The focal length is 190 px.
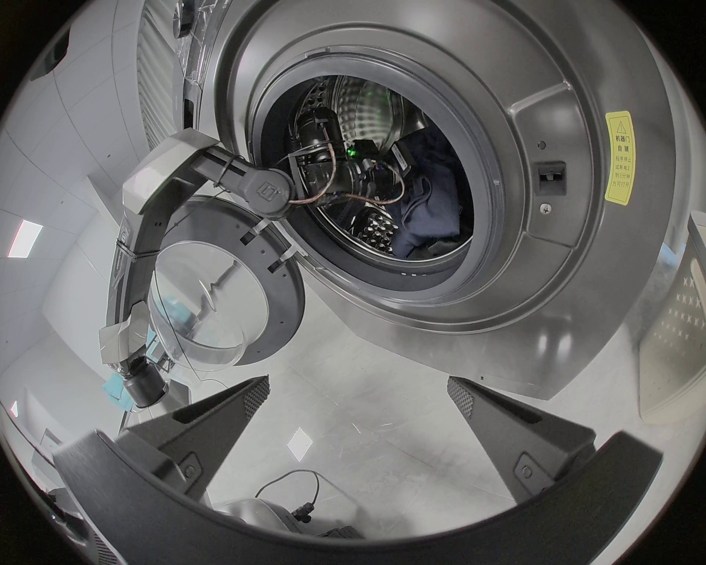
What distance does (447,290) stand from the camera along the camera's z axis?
0.209 metres

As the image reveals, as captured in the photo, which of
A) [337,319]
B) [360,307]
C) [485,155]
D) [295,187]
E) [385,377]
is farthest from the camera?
[337,319]

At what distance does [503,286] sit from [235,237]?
0.411 m

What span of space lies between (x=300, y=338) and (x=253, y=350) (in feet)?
1.438

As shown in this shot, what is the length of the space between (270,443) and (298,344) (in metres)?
0.450

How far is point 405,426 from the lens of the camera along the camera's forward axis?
15.95 inches

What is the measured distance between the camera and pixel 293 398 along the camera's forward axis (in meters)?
0.652

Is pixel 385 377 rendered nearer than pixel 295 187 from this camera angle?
No

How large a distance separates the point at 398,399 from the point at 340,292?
1.125 ft

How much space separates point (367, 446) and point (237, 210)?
2.083ft

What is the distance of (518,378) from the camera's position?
0.250m

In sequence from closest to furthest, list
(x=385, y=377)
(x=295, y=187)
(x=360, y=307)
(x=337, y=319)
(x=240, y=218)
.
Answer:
(x=295, y=187)
(x=240, y=218)
(x=360, y=307)
(x=385, y=377)
(x=337, y=319)

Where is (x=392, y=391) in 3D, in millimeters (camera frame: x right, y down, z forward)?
(110, 315, 494)

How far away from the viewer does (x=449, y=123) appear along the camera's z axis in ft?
0.279

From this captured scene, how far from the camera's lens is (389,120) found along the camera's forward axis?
323 mm

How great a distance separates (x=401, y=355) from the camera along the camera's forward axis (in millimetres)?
545

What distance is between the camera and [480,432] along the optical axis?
0.209 feet

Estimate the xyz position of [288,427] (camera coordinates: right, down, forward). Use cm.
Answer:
(-23.3, 52.7, 56.0)

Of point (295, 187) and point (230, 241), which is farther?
point (230, 241)

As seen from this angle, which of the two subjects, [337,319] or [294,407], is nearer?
[294,407]

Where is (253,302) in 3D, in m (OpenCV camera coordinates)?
(-0.224, 0.047, 0.395)

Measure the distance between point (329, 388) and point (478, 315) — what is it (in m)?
0.574

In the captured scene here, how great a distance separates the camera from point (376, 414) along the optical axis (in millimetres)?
466
